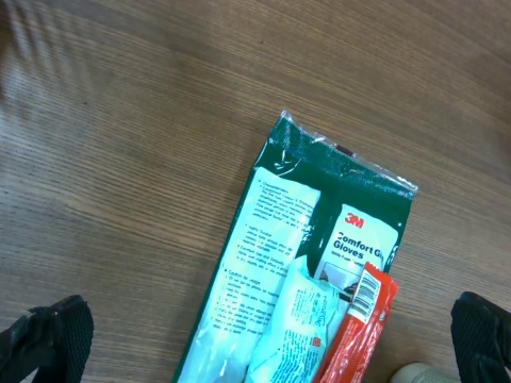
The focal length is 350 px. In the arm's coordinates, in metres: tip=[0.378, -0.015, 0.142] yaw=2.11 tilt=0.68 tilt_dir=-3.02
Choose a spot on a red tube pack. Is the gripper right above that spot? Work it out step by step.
Red tube pack: pixel (350, 351)
Going straight down, the gripper lands at: (200, 273)
Offset right in the image ≈ 0.089 m
Offset up in the image ≈ -0.046 m
Image right, in the arm's axes = (cos(yaw), sin(yaw)) = (cos(2.11), sin(2.11)) = (-0.513, 0.858)
Image up, in the arm's axes = (-sin(yaw), cos(yaw)) = (-0.858, -0.513)
Move = offset right × image right + offset up × image up = 0.089 × (-0.513, 0.858) + (-0.046) × (-0.858, -0.513) = (-0.006, 0.100) m
Goal = tip + move = (0.378, -0.015) + (-0.006, 0.100) = (0.372, 0.085) m
Length of the move = √((-0.006)² + 0.100²) = 0.100 m
Lined up (within 0.02 m)? 0.100 ≥ 0.02, so no
